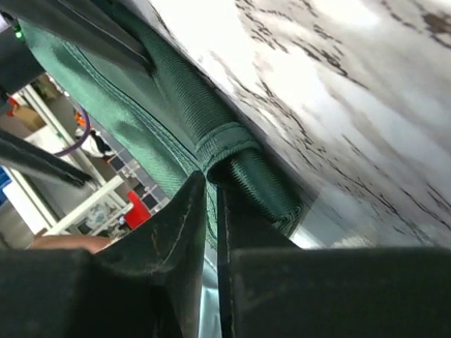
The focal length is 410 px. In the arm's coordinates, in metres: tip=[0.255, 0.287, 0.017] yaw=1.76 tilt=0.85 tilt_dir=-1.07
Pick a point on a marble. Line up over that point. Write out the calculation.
Marble: at (369, 16)
Spot straight below the gripper: (227, 167)
Error right in the picture ≈ 0.028 m
Error up in the picture ≈ 0.106 m
Picture right, in the arm's axes = (cos(yaw), sin(yaw)) = (cos(1.76), sin(1.76)) = (-0.188, 0.982)
Picture up, in the arm's axes = (-sin(yaw), cos(yaw)) = (-0.982, -0.188)
Move = error right · picture right + error up · picture up = 0.028 · (-0.188, 0.982) + 0.106 · (-0.982, -0.188) = (-0.109, 0.008) m
New position = tip + move = (0.255, 0.287) + (-0.109, 0.008) = (0.146, 0.295) m
Length of the move = √((-0.109)² + 0.008²) = 0.109 m
Lined up before moving (within 0.02 m)? 0.109 ≥ 0.02, so no
